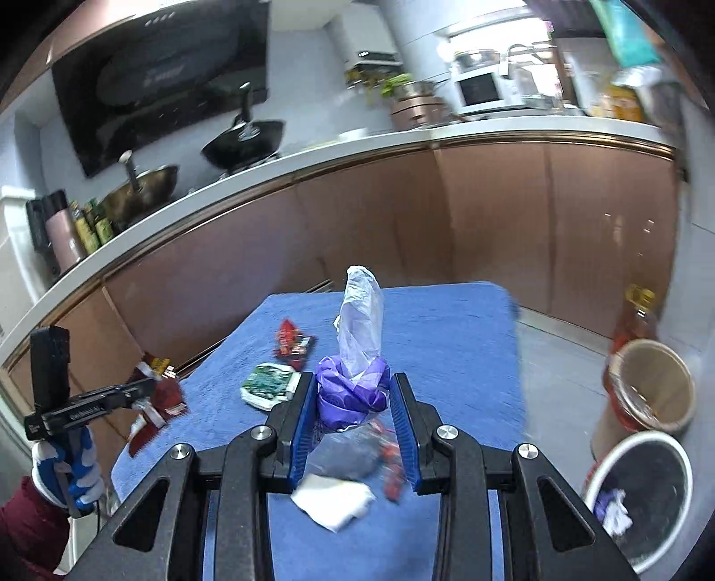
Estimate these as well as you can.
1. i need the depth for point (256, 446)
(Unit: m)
0.070 m
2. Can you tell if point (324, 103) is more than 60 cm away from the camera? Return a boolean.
true
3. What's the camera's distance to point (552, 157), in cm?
56.7 cm
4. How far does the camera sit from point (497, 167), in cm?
75.3 cm
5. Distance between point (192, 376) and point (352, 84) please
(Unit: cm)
160.4 cm
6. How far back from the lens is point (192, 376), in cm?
50.3 cm
